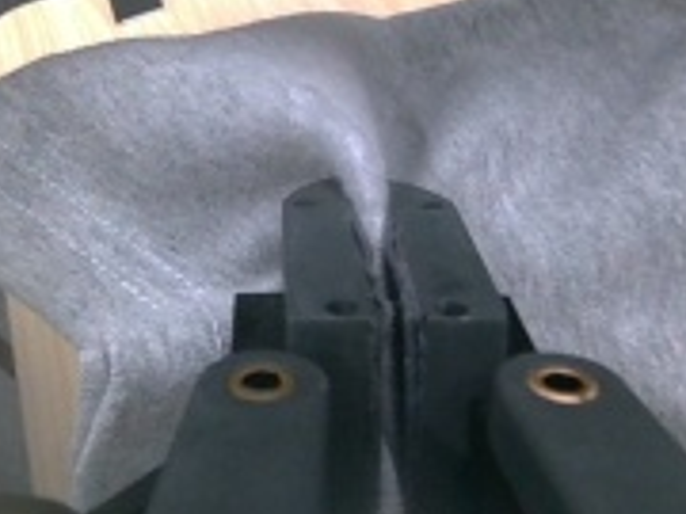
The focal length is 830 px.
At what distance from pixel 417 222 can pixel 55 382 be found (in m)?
0.169

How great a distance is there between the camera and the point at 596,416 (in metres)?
0.069

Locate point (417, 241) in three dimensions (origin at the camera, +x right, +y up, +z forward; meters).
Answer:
(0.008, 0.002, 0.095)

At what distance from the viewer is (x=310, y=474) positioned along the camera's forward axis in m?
0.062

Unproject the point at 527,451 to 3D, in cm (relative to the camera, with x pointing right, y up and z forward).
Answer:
(1.4, -1.5, 6.7)

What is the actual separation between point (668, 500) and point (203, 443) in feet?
0.110

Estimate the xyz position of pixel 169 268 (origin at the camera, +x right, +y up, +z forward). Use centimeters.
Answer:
(-2.6, -0.2, 12.3)

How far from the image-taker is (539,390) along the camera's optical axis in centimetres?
7.3

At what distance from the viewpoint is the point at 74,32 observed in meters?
0.335

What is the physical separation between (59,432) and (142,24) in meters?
0.180

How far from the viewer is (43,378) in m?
0.239

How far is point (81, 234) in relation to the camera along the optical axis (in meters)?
0.123

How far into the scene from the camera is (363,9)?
32.2 centimetres

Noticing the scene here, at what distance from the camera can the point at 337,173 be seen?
118 millimetres

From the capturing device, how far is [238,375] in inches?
2.87
